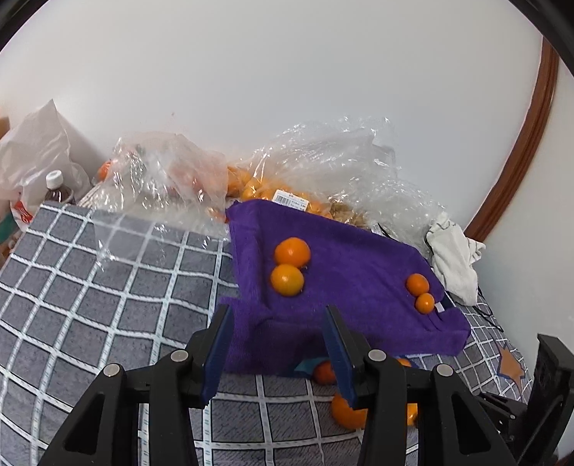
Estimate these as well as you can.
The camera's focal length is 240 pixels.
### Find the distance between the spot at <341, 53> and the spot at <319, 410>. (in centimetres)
roughly 50.9 cm

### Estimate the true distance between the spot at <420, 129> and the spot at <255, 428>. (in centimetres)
About 58.0 cm, straight-line.

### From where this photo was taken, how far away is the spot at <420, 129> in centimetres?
Close to 43.1 cm.

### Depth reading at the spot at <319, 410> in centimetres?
The spot at <319, 410> sits about 15.3 cm away.

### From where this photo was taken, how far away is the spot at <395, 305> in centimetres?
I'd estimate 30.3 cm.

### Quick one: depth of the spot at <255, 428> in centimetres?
12.5 cm from the camera.

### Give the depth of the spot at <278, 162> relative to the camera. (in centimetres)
The spot at <278, 162> sits about 40.9 cm away.

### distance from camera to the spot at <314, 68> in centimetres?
Its depth is about 34.6 cm.

